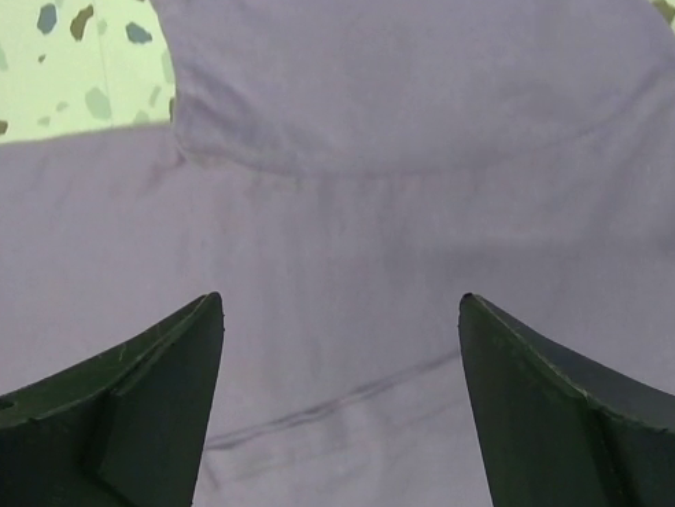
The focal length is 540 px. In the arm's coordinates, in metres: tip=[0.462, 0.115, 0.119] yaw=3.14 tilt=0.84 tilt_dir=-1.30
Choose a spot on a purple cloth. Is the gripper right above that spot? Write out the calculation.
Purple cloth: pixel (475, 111)
Spot straight below the gripper: (407, 266)
Gap right in the picture ≈ 0.030 m
Gap up in the picture ≈ 0.067 m
Picture right, in the arm's axes = (cos(yaw), sin(yaw)) = (cos(3.14), sin(3.14)) = (-1.000, 0.002)
Picture up, in the arm's axes = (-sin(yaw), cos(yaw)) = (-0.002, -1.000)
Move = gap right × picture right + gap up × picture up = 0.030 × (-1.000, 0.002) + 0.067 × (-0.002, -1.000) = (-0.030, -0.067) m
Target = tip + move = (0.462, 0.115) + (-0.030, -0.067) = (0.432, 0.048) m
Length of the move = √((-0.030)² + (-0.067)²) = 0.073 m
Lined up (within 0.02 m)? 0.073 ≥ 0.02, so no
